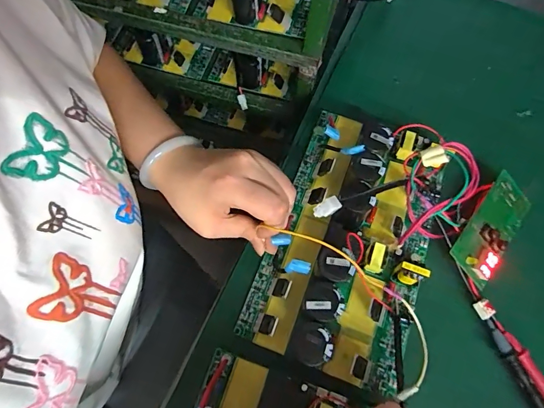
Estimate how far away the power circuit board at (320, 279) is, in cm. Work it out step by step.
Edges: (414, 131), (320, 386)
Real size ≈ 24.3 cm
Apparent size = √((414 - 320)² + (386 - 131)²) = 272 px
Focal length ≈ 370 px
Depth = focal length · real size / apparent size = 370 · 24.3 / 272 = 33.1 cm
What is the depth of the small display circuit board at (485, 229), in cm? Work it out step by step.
Edges: (519, 187), (465, 272)
Real size ≈ 9.2 cm
Apparent size = √((519 - 465)² + (272 - 187)²) = 101 px
Depth = focal length · real size / apparent size = 370 · 9.2 / 101 = 33.7 cm
